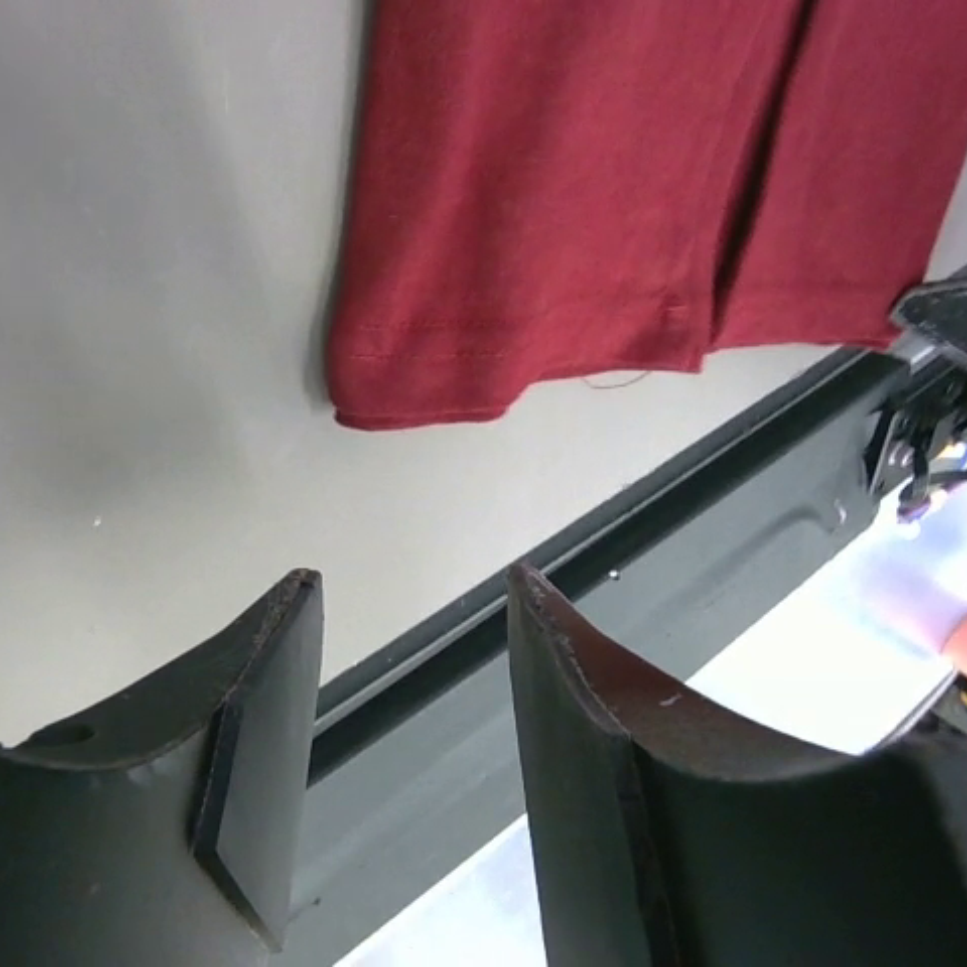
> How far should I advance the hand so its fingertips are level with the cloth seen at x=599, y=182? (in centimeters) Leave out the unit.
9.7
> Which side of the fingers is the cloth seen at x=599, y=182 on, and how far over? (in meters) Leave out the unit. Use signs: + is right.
0.045
